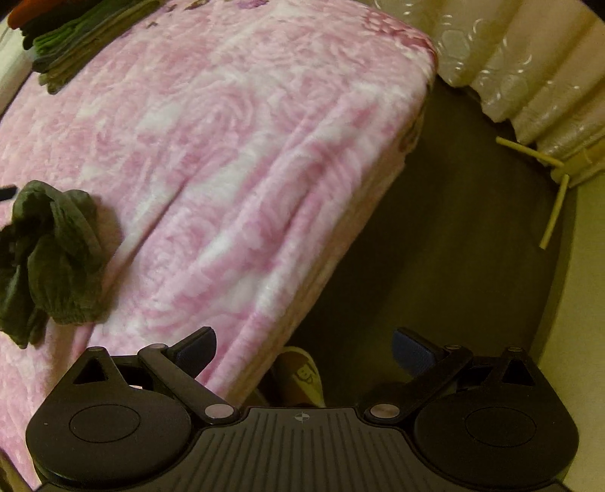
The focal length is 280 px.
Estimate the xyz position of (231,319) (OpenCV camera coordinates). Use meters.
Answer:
(-0.064, 0.046, 0.246)

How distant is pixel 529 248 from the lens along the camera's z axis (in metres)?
0.822

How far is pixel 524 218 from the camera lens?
2.730 ft

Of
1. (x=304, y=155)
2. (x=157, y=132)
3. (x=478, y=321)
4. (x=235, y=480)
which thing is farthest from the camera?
(x=478, y=321)

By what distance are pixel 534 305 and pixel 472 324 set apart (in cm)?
32.1

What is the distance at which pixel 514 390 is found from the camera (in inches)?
2.19

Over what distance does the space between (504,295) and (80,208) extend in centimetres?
111.2

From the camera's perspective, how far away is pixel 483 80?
736 millimetres

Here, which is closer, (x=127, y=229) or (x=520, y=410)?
(x=520, y=410)

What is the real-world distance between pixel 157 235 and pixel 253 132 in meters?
0.141

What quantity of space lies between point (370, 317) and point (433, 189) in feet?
1.530

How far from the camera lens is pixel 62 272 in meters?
0.214

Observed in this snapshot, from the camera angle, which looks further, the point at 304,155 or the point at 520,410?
the point at 304,155

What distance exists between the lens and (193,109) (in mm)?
281

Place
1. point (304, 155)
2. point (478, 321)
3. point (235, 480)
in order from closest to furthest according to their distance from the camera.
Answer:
point (235, 480)
point (304, 155)
point (478, 321)

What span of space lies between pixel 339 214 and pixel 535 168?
3.820 ft

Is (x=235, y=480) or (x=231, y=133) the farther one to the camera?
(x=231, y=133)

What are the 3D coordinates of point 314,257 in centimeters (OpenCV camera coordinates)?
(1.0, -0.9, 26.3)

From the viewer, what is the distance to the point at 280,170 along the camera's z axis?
250 mm

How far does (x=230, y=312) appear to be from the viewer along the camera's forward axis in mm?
245

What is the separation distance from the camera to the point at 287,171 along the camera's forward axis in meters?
0.248

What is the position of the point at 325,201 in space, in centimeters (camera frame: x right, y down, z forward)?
(2.0, -6.1, 25.9)

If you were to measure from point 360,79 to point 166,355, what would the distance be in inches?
12.87
